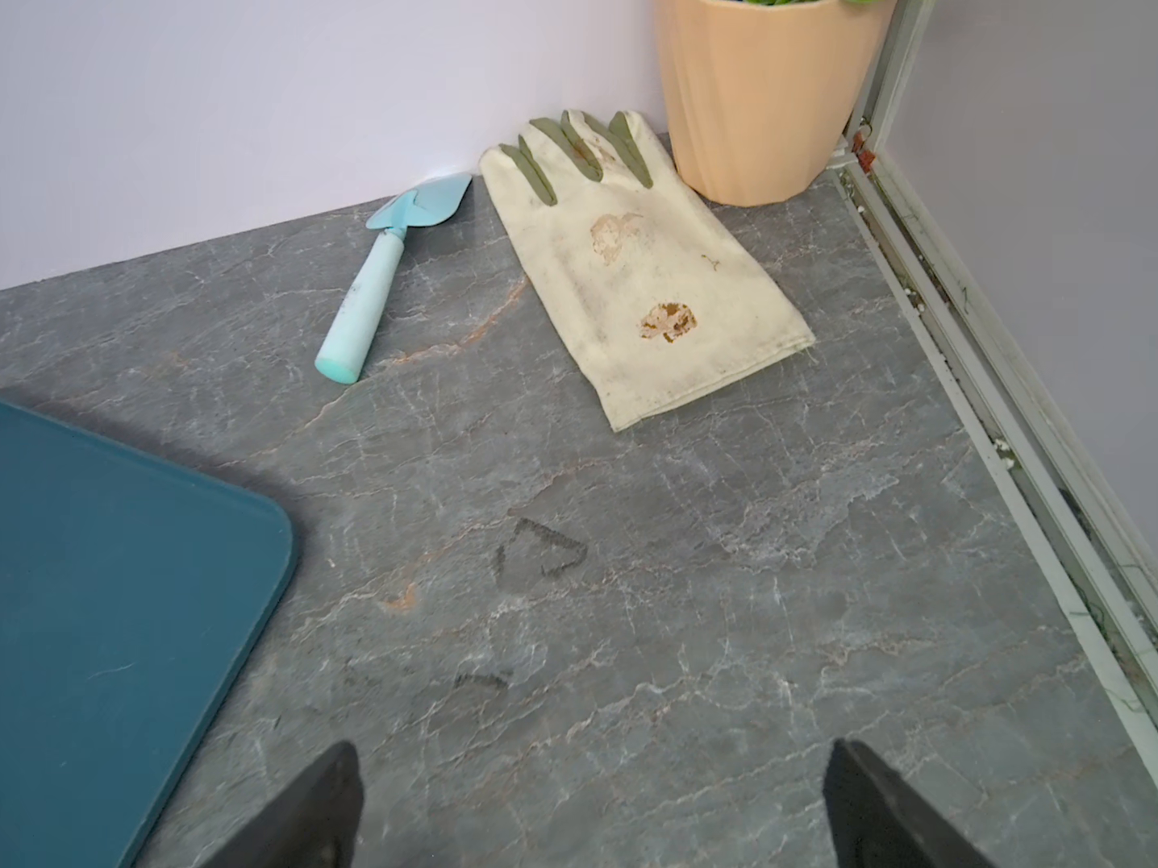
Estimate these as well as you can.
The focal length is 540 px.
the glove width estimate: 12.3 cm.
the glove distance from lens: 33.2 cm.
